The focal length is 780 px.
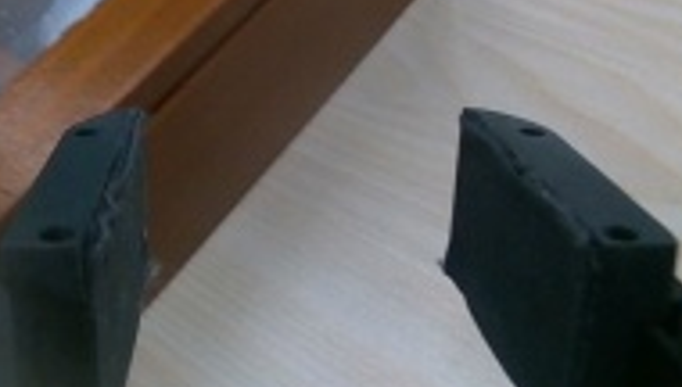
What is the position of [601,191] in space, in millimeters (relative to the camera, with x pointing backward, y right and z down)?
(-84, 26, 0)

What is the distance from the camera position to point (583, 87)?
22.0 centimetres

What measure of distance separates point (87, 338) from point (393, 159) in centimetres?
14.2

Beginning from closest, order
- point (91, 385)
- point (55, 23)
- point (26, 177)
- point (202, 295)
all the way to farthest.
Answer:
point (91, 385) → point (26, 177) → point (55, 23) → point (202, 295)

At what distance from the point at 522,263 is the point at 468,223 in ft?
0.05

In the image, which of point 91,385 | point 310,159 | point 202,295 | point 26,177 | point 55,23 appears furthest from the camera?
point 310,159

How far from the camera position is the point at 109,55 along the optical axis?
148mm

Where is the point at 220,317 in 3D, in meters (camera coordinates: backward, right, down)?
(-0.186, -0.029, 0.029)

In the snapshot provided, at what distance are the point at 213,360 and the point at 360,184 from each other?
0.06m

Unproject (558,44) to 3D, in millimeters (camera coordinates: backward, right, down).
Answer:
(-228, 61, -43)

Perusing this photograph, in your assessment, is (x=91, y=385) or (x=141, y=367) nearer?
(x=91, y=385)

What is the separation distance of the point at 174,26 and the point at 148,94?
0.01 meters

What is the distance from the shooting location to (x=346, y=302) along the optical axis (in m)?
0.19

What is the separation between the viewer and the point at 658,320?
0.258ft

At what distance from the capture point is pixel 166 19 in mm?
153

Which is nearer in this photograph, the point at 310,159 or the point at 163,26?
the point at 163,26

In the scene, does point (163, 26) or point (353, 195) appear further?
point (353, 195)

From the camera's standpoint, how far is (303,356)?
18.1 cm

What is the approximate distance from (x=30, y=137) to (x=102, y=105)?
0.01m

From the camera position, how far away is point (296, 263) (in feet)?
0.63

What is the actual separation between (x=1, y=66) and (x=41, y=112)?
0.03 meters

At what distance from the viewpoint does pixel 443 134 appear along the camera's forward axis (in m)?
0.21

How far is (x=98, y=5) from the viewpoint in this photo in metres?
0.16
